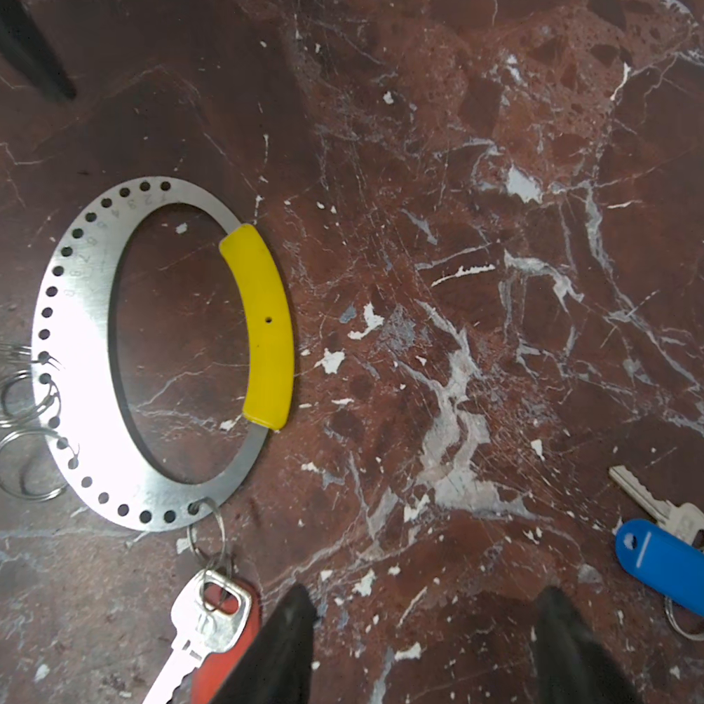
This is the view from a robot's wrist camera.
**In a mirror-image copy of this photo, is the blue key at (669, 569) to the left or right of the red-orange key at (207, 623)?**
left

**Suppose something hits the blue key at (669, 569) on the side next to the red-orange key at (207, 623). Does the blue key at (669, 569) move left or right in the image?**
right

